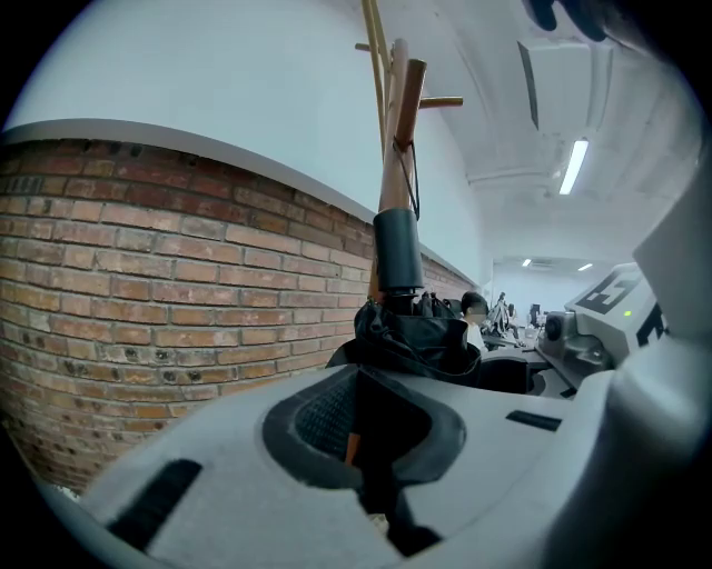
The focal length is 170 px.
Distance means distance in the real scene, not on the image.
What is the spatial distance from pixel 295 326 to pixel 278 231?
12.48 inches

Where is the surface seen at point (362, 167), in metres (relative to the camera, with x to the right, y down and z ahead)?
(0.021, -0.412, 0.520)

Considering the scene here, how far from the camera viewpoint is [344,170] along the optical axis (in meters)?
0.468

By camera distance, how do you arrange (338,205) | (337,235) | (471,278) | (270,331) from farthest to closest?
(471,278) > (337,235) > (338,205) > (270,331)

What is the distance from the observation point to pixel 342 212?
2.134 feet

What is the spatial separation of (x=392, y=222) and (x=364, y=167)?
555 millimetres

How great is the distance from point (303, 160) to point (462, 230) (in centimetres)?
179.0

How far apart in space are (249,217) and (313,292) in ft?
1.053

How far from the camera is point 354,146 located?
48.8cm

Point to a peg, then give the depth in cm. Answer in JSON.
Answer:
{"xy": [406, 139], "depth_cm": 13.1}

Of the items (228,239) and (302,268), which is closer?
(228,239)

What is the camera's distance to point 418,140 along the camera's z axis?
2.733 ft

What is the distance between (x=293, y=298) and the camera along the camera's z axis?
1.764 feet

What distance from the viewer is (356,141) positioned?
49.1 cm

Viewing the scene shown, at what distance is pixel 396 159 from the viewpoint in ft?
0.476

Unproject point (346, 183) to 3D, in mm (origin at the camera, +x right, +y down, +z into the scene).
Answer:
(-30, -314, 479)

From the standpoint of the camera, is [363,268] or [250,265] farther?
[363,268]

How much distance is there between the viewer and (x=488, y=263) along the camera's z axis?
3.381 metres
